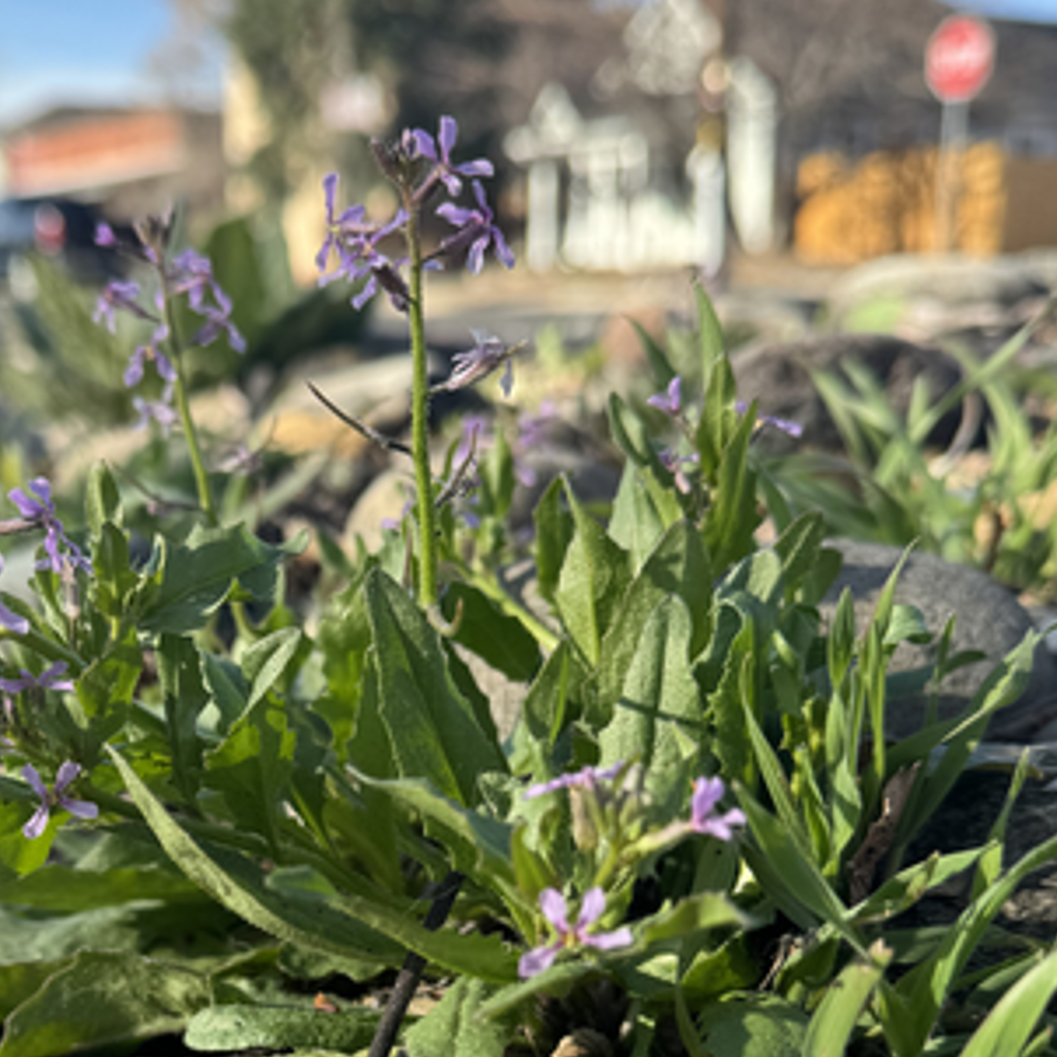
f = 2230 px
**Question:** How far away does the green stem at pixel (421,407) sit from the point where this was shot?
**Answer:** 33.6cm

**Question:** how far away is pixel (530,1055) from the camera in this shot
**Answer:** 34.9cm

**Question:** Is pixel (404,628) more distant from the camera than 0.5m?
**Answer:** No

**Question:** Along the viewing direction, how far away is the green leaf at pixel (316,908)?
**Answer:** 34.9cm

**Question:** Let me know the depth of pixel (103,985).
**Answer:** 37.1cm

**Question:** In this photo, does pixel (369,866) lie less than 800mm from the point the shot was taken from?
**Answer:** Yes

